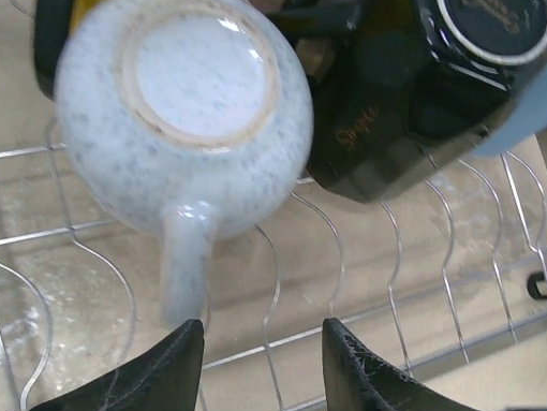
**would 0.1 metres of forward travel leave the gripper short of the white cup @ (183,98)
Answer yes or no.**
No

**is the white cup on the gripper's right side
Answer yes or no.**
No

